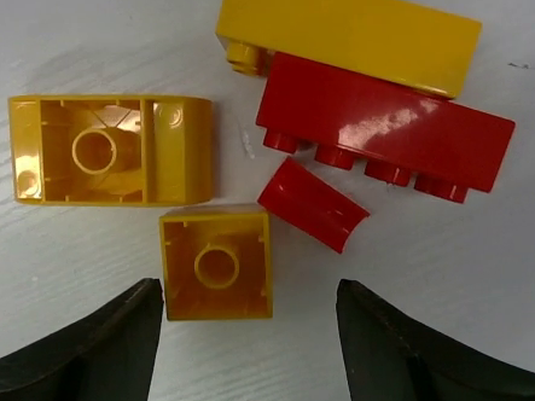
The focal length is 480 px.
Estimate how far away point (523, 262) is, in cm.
15.4
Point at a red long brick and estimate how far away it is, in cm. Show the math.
Pixel: (385, 127)
Edges: (263, 95), (500, 165)
Size in pixels = sqrt((500 - 263)^2 + (165 - 95)^2) = 247 px
True size ≈ 6.2 cm
Distance from the camera = focal length * true size / size in pixels = 480 * 6.2 / 247 = 12.0 cm
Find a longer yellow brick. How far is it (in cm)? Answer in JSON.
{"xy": [109, 151], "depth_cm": 13.8}
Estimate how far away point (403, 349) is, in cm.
8.9
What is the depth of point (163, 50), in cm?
14.9
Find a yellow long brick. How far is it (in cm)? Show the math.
Pixel: (348, 25)
Edges: (221, 9), (467, 70)
Size in pixels = sqrt((467 - 221)^2 + (70 - 9)^2) = 253 px
True size ≈ 6.2 cm
Distance from the camera = focal length * true size / size in pixels = 480 * 6.2 / 253 = 11.8 cm
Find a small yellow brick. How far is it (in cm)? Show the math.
Pixel: (215, 265)
Edges: (214, 210), (219, 319)
Size in pixels = sqrt((219 - 214)^2 + (319 - 210)^2) = 109 px
True size ≈ 3.2 cm
Distance from the camera = focal length * true size / size in pixels = 480 * 3.2 / 109 = 14.1 cm
